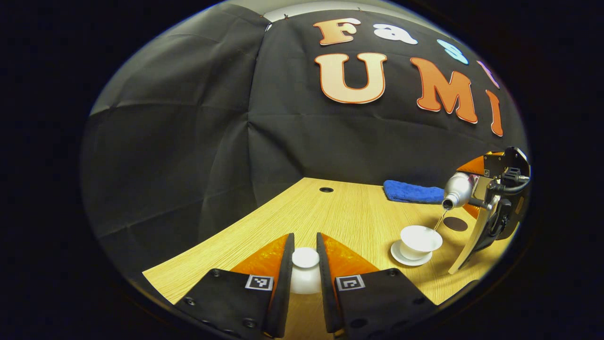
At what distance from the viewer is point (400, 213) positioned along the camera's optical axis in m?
0.382

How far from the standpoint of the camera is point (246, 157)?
66.3 centimetres

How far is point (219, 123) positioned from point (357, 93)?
1.890ft

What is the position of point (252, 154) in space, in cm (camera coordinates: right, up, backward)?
(-24.1, 10.2, -68.6)

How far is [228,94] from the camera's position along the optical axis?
479 millimetres

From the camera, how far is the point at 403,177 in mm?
571

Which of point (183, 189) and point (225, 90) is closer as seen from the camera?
point (183, 189)

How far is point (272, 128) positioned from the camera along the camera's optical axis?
0.654 meters

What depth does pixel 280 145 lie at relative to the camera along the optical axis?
0.678 m

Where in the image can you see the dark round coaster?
(455, 224)

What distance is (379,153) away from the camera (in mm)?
583

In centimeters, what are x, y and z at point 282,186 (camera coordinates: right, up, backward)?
(-9.8, -7.4, -73.7)

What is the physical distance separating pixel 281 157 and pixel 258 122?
22.1 centimetres

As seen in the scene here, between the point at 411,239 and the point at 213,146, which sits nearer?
the point at 411,239

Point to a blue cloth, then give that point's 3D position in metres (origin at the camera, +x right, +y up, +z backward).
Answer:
[412, 192], at (0.438, -0.087, -0.483)

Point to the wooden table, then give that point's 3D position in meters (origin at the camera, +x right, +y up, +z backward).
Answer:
[339,212], at (0.108, -0.130, -0.414)

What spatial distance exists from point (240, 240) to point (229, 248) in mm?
31

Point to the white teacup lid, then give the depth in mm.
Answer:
(305, 271), 88 mm

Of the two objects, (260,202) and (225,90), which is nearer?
(225,90)

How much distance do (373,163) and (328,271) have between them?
615mm

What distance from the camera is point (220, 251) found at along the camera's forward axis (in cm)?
19.9
